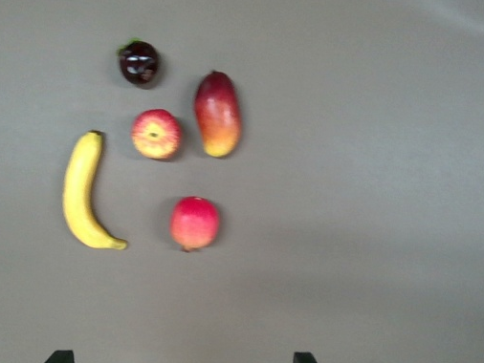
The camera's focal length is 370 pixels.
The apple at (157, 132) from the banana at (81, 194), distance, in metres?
0.158 metres
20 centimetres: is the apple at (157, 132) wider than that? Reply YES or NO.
NO
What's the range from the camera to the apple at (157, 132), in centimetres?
53.4 centimetres
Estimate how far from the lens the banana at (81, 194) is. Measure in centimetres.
58.0 centimetres
